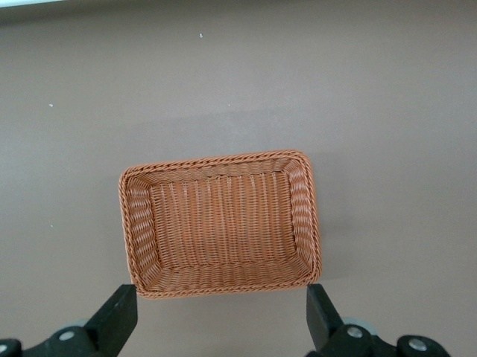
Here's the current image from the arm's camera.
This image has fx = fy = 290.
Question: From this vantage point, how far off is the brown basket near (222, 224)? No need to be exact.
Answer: I'd estimate 55 centimetres.

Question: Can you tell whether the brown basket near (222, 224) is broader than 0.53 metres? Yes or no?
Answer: no

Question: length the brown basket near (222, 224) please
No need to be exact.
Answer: Around 33 centimetres long.

